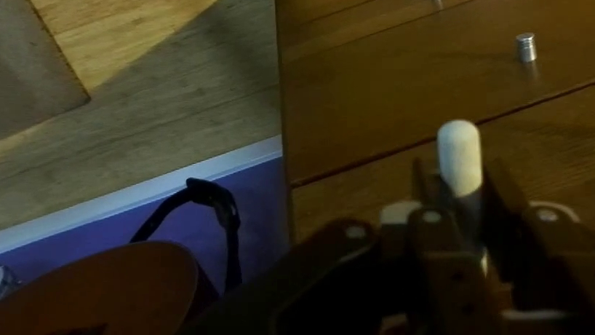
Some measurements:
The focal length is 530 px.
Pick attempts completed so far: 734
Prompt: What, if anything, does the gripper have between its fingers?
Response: It seems to have a pale, round-tipped object between its dark fingers.

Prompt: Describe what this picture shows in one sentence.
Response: A dark gripper is over a brown wooden surface with a small silvery cylinder on it, while a wooden floor, a purple area with a white edge and a rounded brown object are visible to the left.

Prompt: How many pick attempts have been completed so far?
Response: 734 pick attempts have been completed so far.

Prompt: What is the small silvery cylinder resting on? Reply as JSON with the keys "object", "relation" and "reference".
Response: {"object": "small silvery cylinder", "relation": "on", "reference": "brown wooden surface"}

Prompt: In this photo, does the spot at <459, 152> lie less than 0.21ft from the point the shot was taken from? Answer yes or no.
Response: no

